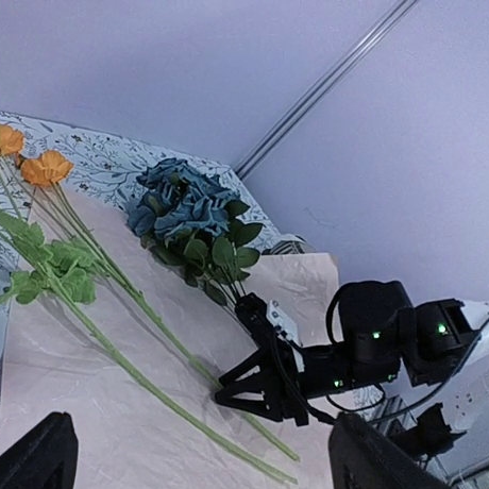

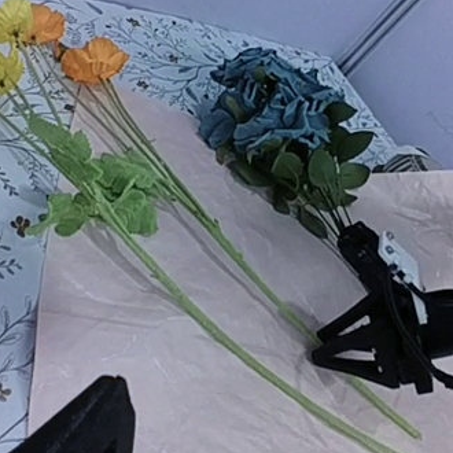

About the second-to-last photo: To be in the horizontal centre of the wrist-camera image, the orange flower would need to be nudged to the right.
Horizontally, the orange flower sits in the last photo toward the left.
